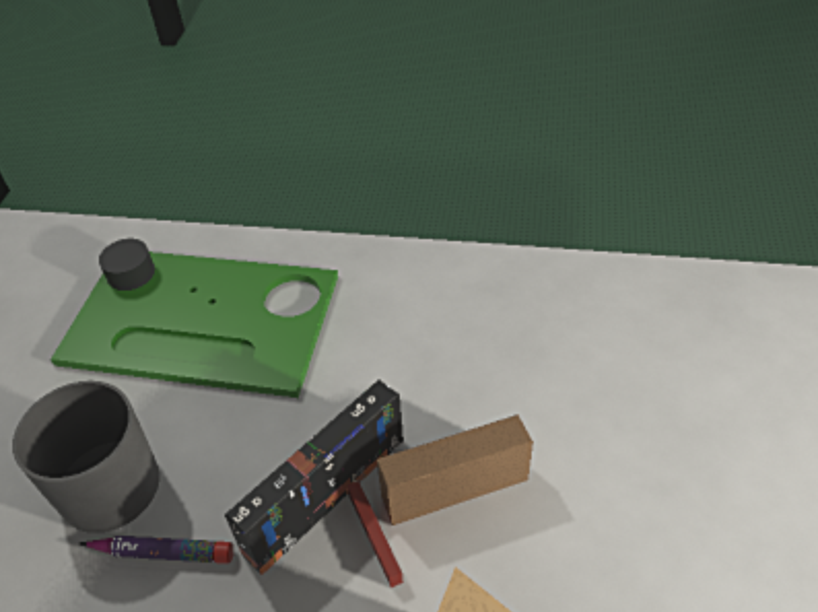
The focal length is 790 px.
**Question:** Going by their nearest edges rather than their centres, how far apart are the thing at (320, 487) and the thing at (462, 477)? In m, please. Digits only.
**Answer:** 0.02

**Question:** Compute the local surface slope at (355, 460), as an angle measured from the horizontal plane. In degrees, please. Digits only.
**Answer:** 90

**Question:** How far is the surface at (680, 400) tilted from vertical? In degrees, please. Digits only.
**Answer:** 90

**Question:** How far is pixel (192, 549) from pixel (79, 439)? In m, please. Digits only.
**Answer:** 0.13

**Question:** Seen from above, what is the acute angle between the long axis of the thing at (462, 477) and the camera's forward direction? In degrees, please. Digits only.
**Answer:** 73

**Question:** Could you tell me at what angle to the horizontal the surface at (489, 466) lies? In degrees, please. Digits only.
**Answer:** 89

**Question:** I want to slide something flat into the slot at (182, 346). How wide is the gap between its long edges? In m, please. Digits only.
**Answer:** 0.03

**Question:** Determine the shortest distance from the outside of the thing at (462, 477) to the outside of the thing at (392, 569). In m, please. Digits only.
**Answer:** 0.01

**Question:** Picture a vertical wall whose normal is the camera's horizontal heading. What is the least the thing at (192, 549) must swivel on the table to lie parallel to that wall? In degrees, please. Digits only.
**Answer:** 4

